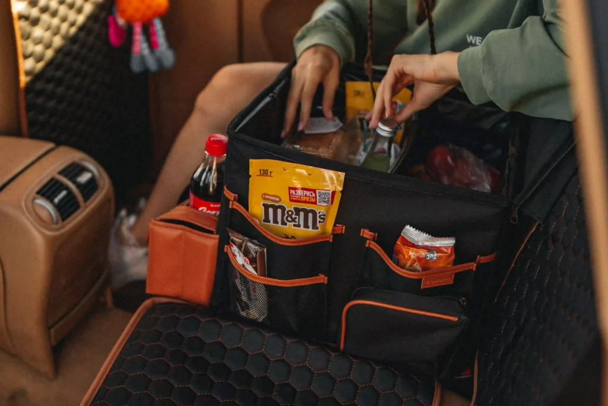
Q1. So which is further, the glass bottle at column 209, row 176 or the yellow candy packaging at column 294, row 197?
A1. The glass bottle.

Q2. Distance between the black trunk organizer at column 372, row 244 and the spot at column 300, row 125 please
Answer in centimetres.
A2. Approx. 26.7 cm.

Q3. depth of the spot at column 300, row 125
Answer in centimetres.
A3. Approx. 120.6 cm.

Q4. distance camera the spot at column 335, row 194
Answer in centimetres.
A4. Approx. 100.7 cm.

